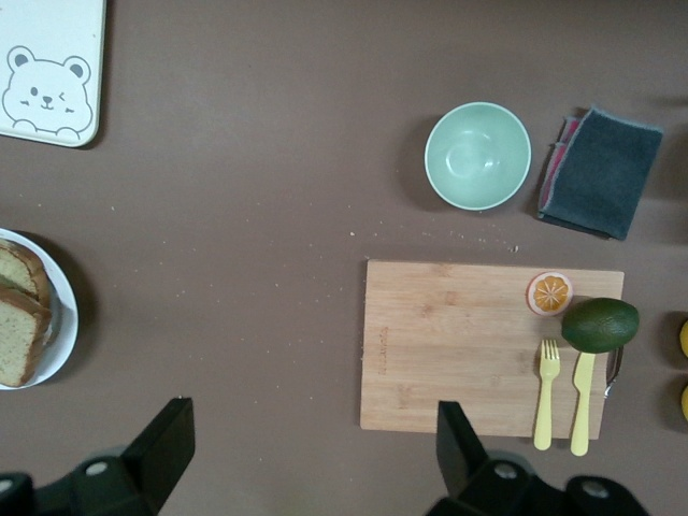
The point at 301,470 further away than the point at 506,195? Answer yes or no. Yes
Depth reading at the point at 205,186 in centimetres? 54.3
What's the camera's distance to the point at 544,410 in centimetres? 55.7
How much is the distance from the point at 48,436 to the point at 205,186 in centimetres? 45.2
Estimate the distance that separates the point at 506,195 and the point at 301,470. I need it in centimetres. 47.7
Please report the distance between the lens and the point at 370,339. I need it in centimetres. 55.7
